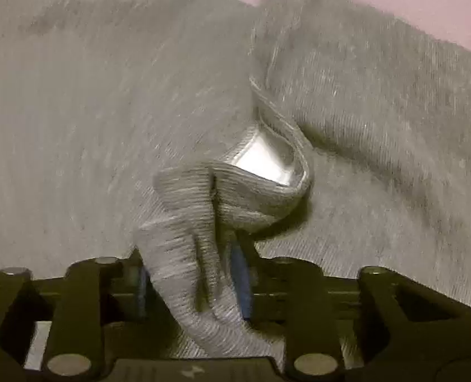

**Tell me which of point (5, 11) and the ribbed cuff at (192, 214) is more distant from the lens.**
point (5, 11)

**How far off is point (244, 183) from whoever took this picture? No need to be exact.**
15 cm

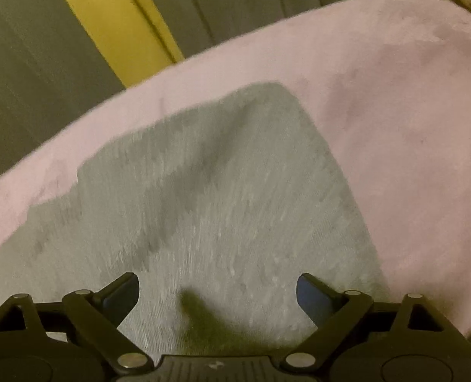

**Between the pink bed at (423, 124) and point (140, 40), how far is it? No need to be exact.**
111 cm

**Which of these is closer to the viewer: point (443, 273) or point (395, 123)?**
point (443, 273)

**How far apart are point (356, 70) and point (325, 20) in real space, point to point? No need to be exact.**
22 cm

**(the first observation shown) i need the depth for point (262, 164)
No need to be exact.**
18 cm

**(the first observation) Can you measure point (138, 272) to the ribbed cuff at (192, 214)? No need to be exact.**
4 cm

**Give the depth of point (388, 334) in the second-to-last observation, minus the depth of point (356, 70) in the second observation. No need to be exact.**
-25 cm

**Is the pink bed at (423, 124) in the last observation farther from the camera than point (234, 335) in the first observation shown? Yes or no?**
yes

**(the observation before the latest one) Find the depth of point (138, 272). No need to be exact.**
10 cm

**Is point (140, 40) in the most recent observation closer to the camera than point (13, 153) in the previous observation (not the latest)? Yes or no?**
no

